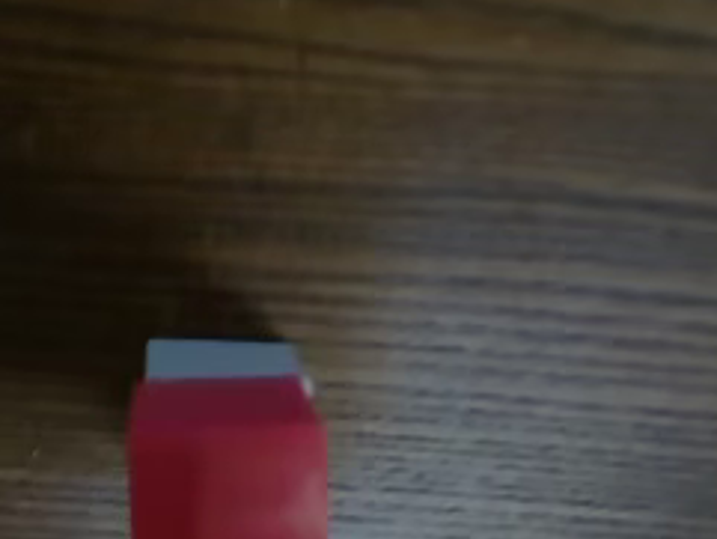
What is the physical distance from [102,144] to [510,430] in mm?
90

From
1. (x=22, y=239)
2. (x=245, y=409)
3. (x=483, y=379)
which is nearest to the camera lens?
(x=245, y=409)

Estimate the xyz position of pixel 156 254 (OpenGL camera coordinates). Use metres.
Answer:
(-0.036, 0.003, -0.168)

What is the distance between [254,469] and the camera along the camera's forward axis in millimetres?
127

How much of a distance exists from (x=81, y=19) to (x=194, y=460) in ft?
0.27

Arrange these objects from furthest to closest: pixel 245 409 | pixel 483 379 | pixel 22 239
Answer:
pixel 483 379
pixel 22 239
pixel 245 409

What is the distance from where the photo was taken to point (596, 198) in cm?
18.3

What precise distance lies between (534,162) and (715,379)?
53mm

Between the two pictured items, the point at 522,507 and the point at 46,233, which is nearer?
the point at 46,233

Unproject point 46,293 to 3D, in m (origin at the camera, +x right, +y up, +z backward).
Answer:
(-0.055, -0.004, -0.164)

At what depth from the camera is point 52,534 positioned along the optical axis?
0.17m

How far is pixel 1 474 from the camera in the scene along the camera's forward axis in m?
0.17

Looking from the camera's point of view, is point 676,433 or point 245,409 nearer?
point 245,409

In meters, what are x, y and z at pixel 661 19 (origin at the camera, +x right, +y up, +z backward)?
(0.051, 0.043, -0.182)

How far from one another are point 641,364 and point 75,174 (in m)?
0.11

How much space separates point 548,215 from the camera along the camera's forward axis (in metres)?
0.18

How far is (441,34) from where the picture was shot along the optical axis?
0.570 feet

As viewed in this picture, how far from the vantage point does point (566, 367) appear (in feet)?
0.61

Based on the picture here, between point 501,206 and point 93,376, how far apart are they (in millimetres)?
79

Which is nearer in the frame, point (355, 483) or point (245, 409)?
point (245, 409)

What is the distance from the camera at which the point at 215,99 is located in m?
0.17

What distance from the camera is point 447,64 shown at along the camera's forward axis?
0.17 metres
